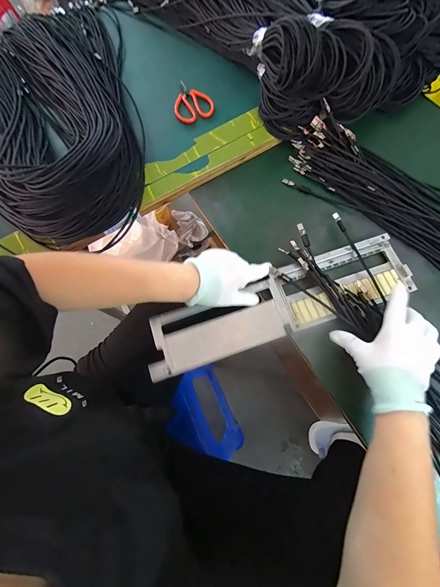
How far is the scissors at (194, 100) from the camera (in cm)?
52.5
